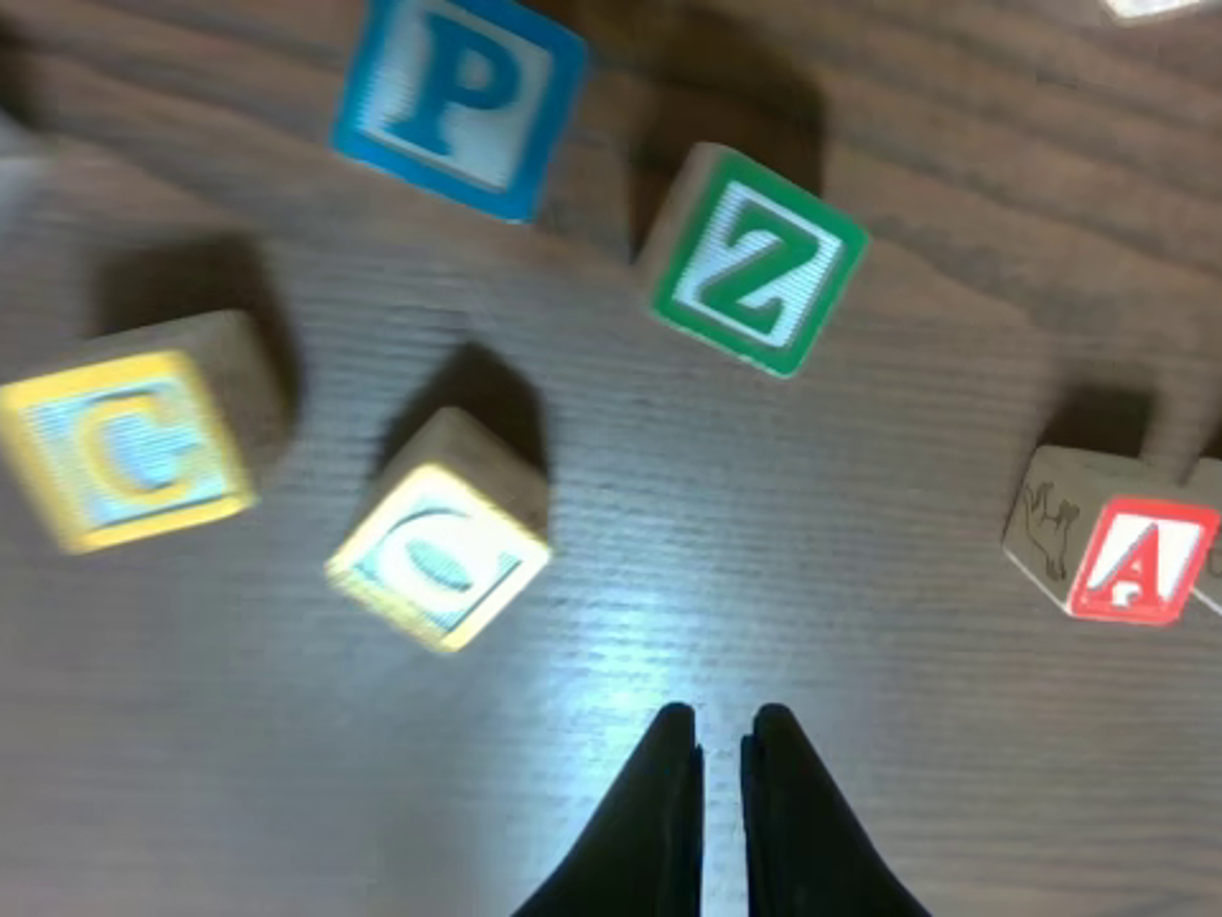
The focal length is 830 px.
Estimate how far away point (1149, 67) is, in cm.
16.9
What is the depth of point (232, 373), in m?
0.147
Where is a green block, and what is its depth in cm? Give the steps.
Location: (752, 253)
Edges: (706, 339), (788, 184)
Size in pixels = sqrt((788 - 706)^2 + (339 - 184)^2) = 175 px
Real size: about 2.9 cm
Depth = focal length * real size / size in pixels = 830 * 2.9 / 175 = 13.8 cm
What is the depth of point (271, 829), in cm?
20.2
